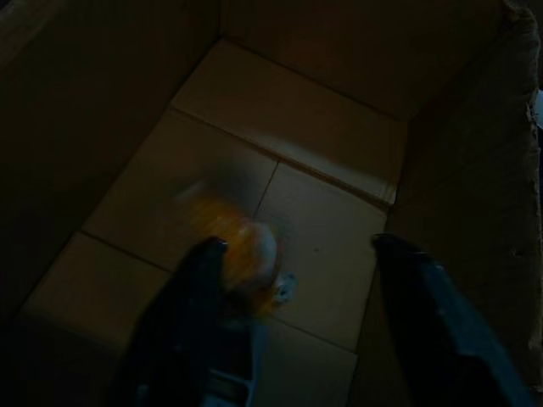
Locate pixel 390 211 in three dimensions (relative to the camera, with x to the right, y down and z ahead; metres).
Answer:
(0.106, 0.008, 0.316)

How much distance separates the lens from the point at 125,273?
0.809ft

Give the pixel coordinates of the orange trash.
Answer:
(237,253)

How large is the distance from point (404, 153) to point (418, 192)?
0.229ft

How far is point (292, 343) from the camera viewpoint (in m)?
0.252

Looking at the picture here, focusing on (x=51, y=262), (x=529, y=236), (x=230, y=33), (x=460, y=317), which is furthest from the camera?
(x=230, y=33)

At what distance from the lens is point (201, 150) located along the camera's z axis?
11.71 inches

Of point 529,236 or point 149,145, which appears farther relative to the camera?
point 149,145

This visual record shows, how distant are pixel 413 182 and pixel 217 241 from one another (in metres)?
0.245

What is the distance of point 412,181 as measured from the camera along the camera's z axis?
0.305m

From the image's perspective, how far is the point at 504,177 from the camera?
0.200 m

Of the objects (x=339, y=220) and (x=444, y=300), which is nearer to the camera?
(x=444, y=300)

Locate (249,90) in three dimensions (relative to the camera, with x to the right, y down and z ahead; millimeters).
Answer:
(-24, -108, 333)

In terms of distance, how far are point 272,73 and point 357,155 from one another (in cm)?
11.9

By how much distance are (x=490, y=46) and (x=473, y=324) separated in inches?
11.05

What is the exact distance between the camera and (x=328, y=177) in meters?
0.315

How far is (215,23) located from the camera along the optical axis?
0.331 metres

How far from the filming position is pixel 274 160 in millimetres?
310
